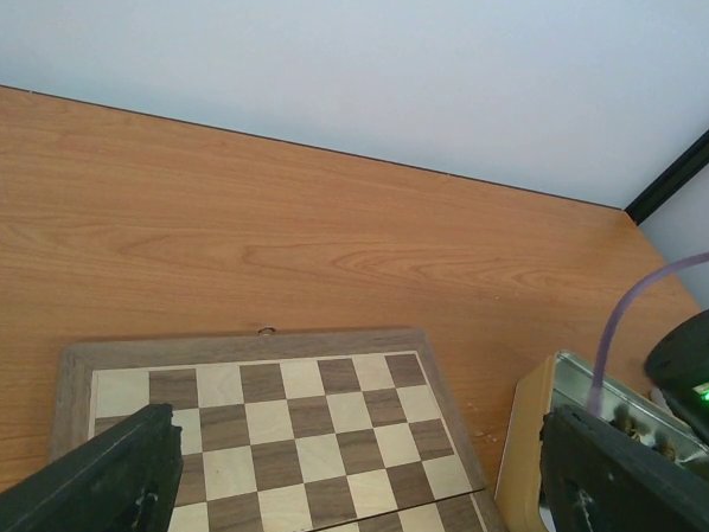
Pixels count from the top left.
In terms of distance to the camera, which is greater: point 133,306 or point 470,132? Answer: point 470,132
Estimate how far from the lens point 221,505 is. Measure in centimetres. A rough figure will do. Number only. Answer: 28
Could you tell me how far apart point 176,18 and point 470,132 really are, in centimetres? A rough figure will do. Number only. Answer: 40
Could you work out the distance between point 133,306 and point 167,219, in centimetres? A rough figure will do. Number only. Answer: 10
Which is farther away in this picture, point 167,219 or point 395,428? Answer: point 167,219
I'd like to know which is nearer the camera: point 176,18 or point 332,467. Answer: point 332,467
